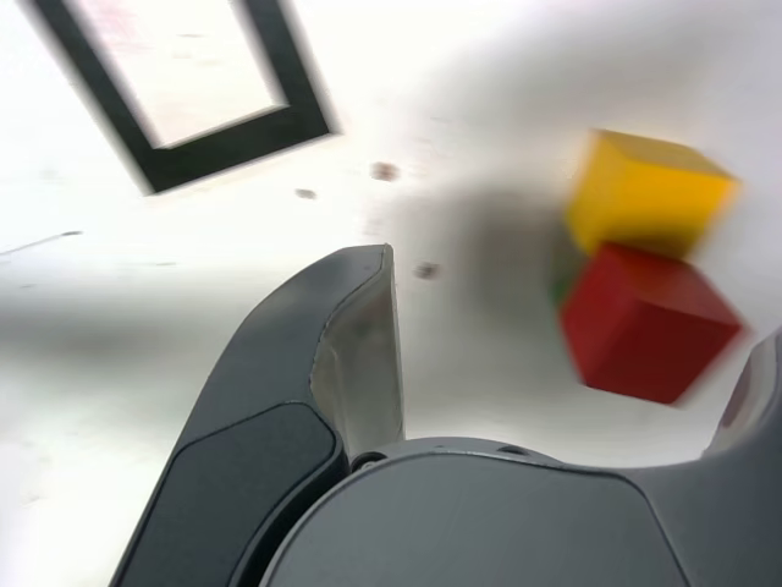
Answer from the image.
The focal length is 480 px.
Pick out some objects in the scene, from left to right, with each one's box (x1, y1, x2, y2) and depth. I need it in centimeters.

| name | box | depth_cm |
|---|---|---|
| black rectangular frame | [31, 0, 332, 193] | 20.3 |
| red cube | [560, 243, 742, 404] | 15.5 |
| yellow cube | [567, 131, 737, 258] | 17.1 |

